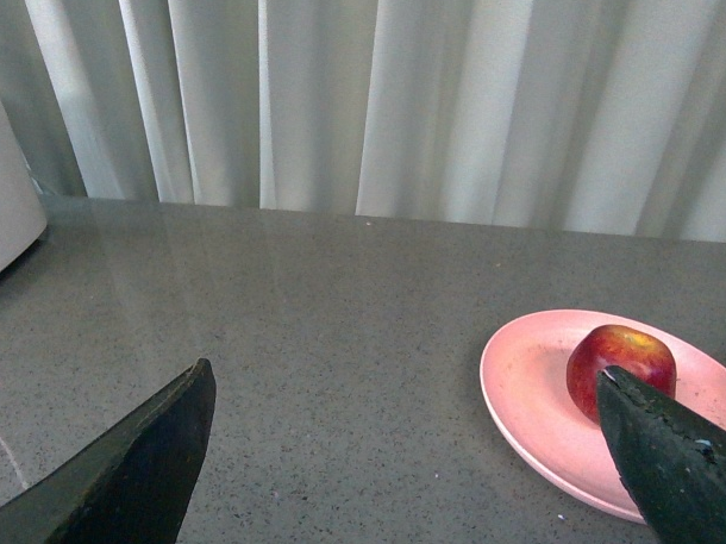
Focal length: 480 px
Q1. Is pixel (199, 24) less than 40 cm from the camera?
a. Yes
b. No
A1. b

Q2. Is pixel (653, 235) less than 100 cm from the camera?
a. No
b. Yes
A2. b

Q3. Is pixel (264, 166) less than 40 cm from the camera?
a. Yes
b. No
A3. b

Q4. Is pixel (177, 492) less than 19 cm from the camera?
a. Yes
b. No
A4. a

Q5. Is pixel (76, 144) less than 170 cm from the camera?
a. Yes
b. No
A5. a

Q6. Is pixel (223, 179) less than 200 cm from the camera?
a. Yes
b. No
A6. a

